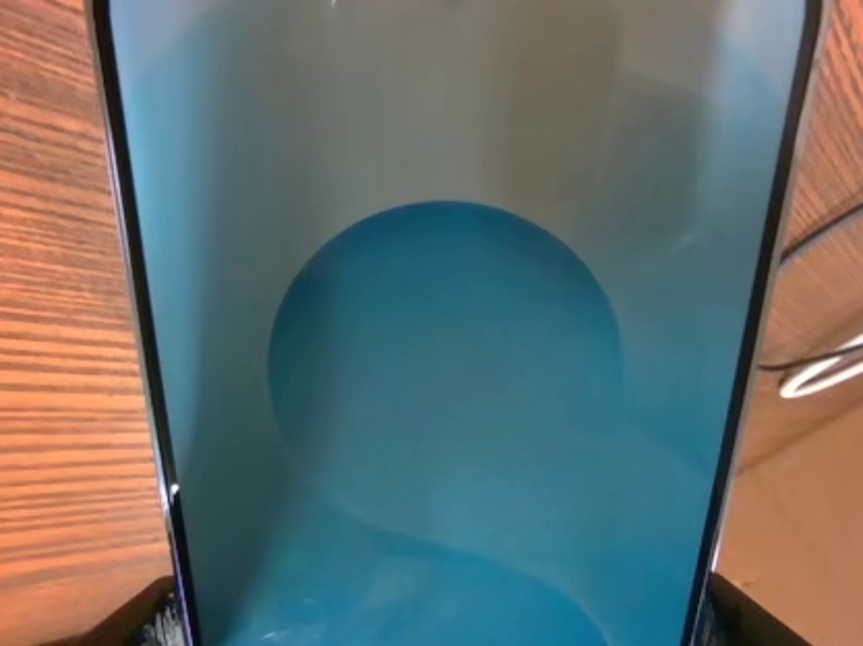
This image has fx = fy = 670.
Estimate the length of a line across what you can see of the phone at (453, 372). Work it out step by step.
Real size ≈ 7.1 cm
Edge pixels: (145, 372), (750, 372)
Apparent size = 750 − 145 = 605 px
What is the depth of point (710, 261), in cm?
7.5
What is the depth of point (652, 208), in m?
0.07
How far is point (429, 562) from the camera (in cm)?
8.6
